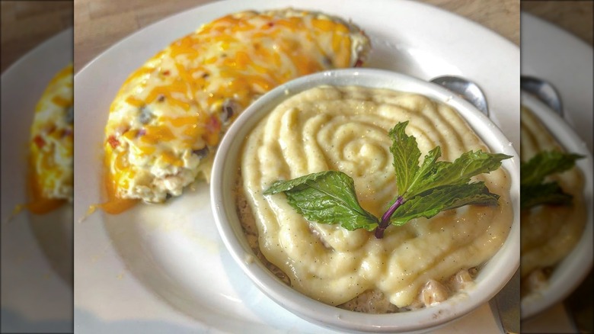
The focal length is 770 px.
Who's farther from the camera here, the white bowl at [333, 313] or the metal spoon at [464, 91]?
(a) the metal spoon (b) the white bowl
a
Can I get the width of the white bowl at [333, 313]?
(a) 12.1 cm (b) 20.3 cm
a
How far off is the mint sprig at [412, 187] from whoever took this picture?
(a) 27.4 cm (b) 41.8 cm
a
